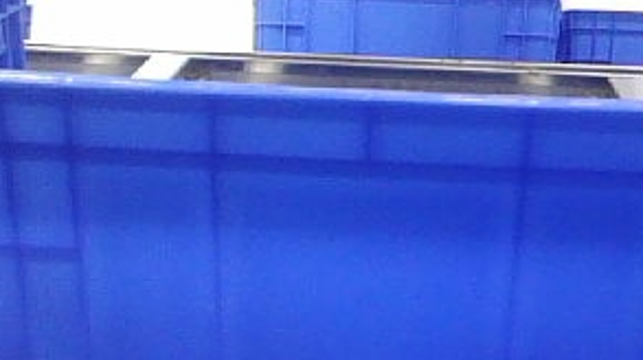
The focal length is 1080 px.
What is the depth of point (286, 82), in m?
1.15
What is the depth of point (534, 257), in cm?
49.5
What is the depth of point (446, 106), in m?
0.47
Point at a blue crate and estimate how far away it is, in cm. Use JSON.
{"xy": [310, 7], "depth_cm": 150.5}
